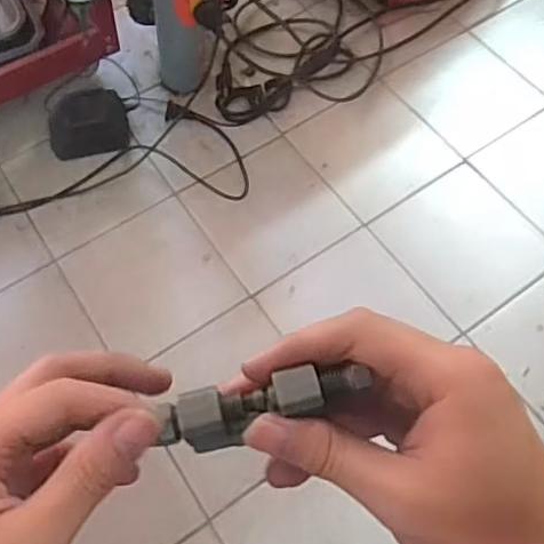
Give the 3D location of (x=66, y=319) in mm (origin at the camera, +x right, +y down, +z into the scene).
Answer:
(-276, 63, 888)

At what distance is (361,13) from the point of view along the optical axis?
1.120 m

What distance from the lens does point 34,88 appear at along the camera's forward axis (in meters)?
1.002

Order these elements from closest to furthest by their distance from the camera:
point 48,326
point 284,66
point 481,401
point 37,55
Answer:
point 481,401, point 48,326, point 37,55, point 284,66

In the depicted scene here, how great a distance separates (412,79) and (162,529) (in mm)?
756

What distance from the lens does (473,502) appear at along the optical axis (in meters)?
0.240

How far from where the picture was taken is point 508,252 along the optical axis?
3.173 ft

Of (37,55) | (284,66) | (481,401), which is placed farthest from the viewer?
(284,66)

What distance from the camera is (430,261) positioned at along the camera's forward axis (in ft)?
3.133

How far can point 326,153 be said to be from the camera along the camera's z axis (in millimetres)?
1008

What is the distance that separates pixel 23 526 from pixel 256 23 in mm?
994

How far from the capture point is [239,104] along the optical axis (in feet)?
3.385

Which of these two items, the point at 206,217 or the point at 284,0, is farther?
the point at 284,0

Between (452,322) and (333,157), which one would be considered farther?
(333,157)

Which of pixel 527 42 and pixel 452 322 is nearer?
pixel 452 322

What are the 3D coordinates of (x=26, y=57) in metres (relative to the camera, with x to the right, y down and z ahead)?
(-0.379, -0.331, 0.975)

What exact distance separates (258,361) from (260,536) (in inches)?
23.12

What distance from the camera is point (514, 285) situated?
3.100ft

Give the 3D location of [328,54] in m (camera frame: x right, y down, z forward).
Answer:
(0.093, -0.358, 1.073)

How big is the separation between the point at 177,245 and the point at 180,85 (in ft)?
0.879

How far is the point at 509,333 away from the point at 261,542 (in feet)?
1.347

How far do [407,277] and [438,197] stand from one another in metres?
0.152

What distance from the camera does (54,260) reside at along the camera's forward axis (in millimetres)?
923
